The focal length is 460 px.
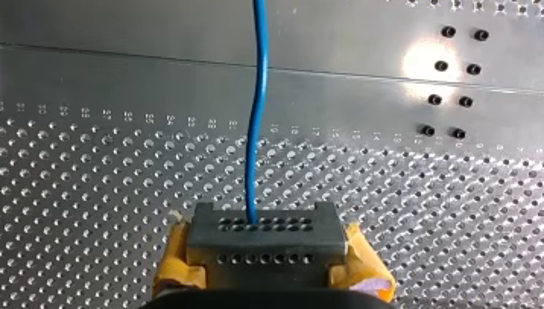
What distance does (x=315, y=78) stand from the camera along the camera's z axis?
43.1 cm

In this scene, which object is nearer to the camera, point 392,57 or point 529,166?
point 392,57

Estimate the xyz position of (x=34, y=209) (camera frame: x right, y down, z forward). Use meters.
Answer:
(-0.240, 0.055, 0.454)

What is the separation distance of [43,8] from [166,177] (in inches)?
7.29

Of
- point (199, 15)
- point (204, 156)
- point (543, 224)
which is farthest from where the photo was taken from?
point (543, 224)

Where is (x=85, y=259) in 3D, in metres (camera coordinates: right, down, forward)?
(-0.195, 0.110, 0.471)

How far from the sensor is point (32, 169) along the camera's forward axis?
1.455 ft

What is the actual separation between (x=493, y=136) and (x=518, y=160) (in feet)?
0.12

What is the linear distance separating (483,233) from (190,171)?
1.010ft

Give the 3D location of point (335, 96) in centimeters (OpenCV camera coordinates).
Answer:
(5.9, -5.4, 43.6)

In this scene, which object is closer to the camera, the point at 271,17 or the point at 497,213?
the point at 271,17

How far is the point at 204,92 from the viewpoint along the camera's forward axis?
16.95 inches

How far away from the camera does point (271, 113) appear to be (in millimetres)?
438

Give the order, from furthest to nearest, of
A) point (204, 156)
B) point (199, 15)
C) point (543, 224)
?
point (543, 224)
point (204, 156)
point (199, 15)

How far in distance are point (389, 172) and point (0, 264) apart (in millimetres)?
413

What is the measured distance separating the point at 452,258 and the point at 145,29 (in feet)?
1.25

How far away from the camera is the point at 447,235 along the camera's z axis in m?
0.48

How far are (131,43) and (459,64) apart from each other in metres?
0.30

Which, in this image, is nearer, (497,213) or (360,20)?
(360,20)

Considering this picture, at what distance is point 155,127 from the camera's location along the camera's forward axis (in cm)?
43.7

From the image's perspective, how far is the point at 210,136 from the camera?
1.449 feet

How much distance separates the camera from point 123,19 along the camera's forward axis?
41.1 centimetres

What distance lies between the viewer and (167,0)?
0.41 m
